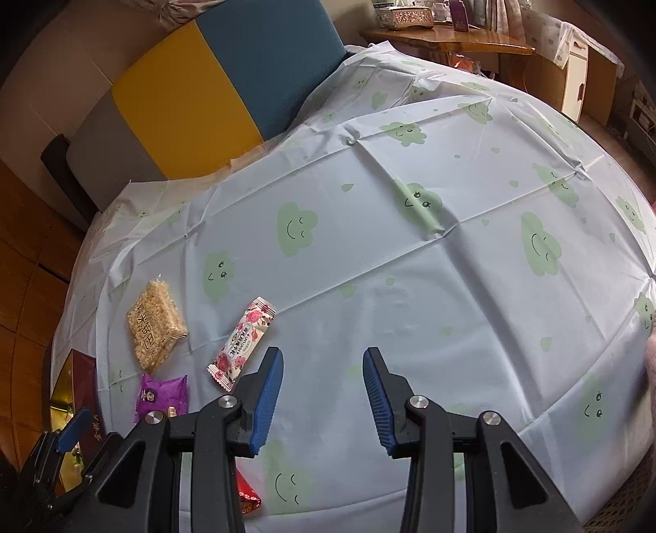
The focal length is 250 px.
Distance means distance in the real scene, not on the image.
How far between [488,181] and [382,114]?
0.599 feet

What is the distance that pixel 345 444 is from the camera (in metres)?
0.15

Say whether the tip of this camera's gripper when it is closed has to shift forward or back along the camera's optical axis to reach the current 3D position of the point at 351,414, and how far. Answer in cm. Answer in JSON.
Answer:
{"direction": "forward", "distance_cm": 2.7}

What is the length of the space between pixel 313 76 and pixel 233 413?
844 mm

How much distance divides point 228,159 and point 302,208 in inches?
25.94

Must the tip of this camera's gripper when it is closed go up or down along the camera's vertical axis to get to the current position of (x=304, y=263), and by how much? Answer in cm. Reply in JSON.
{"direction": "up", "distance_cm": 5.7}

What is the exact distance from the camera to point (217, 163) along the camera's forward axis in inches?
28.76

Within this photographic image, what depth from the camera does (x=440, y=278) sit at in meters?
0.18

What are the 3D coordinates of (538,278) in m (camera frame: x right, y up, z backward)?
(0.173, 0.006, -0.146)

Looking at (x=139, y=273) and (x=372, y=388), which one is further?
(x=139, y=273)

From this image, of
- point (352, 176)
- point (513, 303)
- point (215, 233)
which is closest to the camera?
point (513, 303)

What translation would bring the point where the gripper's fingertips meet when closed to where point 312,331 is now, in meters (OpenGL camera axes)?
(-0.009, 0.001, -0.064)

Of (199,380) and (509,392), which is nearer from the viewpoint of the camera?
(509,392)

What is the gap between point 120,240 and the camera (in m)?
0.43

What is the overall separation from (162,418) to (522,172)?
13.27 inches

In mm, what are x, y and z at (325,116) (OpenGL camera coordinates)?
(8, 434, -539)

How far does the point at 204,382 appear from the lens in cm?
20.2

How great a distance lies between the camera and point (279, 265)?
0.23m

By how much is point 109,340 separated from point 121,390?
0.09m

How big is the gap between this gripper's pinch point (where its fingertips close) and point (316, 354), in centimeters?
5.7

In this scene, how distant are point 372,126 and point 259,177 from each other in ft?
0.53

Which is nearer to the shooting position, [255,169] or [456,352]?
[456,352]

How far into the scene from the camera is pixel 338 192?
0.806 feet

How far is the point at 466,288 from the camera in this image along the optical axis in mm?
167

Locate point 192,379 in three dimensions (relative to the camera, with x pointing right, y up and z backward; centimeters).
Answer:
(-12.5, -9.0, -20.7)

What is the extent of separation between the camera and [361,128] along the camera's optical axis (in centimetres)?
28.1

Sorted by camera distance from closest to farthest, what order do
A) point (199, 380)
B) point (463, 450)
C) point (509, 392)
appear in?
point (463, 450)
point (509, 392)
point (199, 380)
